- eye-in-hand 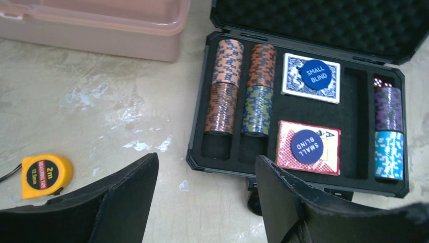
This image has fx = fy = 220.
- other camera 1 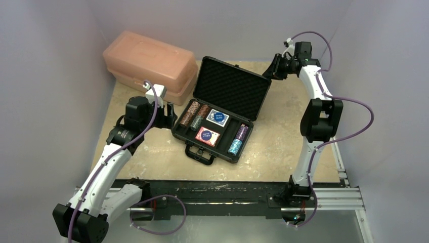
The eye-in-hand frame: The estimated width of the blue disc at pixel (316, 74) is 4.9 centimeters.
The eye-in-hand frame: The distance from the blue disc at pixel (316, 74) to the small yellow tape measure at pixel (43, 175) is 41.3 centimeters.
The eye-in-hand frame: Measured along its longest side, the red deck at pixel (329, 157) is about 9.1 centimeters.
